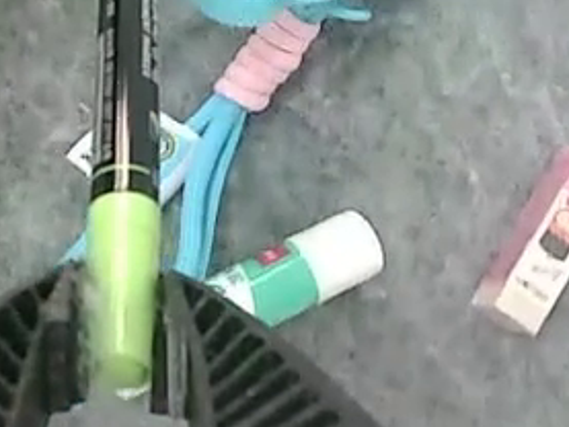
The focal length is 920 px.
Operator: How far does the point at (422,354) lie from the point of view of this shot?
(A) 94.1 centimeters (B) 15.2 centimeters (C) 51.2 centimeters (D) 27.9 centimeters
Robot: (D)
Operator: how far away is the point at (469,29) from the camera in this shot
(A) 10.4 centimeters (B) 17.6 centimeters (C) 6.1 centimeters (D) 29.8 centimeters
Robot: (D)
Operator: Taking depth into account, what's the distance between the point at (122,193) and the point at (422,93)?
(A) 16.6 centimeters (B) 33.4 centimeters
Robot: (A)
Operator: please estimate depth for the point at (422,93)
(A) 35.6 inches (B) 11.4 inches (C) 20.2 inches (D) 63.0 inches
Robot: (B)
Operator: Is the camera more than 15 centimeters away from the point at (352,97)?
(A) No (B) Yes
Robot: (B)
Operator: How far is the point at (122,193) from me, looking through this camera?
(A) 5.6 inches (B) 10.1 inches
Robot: (A)
